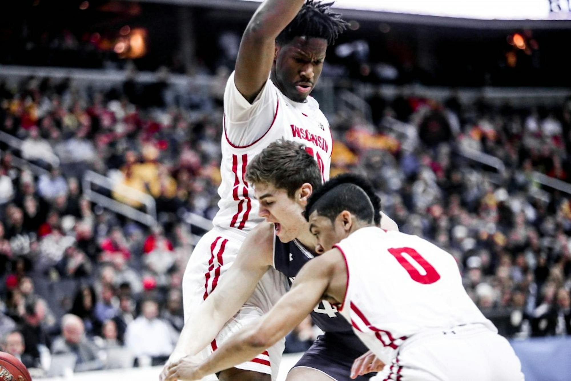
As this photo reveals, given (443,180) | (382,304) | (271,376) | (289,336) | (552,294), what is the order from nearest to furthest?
(382,304) → (271,376) → (289,336) → (552,294) → (443,180)

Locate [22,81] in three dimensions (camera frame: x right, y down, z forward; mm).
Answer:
(-5329, -2211, 15703)

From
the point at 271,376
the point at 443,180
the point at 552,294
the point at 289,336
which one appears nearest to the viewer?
the point at 271,376

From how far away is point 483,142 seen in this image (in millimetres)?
18875

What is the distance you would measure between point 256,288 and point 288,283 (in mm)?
192

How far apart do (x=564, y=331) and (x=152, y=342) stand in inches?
244

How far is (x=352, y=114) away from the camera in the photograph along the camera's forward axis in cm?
1864

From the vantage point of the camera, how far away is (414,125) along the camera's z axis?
61.7 feet

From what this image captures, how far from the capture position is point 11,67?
15.9 m

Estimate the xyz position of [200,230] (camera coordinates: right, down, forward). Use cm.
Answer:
(-144, 68, 1313)

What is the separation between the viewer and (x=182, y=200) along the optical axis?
43.3 feet

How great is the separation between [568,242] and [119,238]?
9423mm

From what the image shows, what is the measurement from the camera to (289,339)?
1020cm

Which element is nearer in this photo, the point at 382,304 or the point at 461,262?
the point at 382,304

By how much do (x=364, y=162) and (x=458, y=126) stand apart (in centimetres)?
421

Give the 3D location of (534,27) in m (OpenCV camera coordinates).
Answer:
(6.47, -4.24, 20.09)

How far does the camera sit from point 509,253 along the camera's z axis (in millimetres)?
14891

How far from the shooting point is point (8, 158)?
40.2 ft

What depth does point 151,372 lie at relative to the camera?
6.83m

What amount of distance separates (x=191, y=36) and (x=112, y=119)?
5.64 metres

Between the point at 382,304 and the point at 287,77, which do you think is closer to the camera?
the point at 382,304

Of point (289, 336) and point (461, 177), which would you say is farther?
point (461, 177)

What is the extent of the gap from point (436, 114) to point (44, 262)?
10913mm
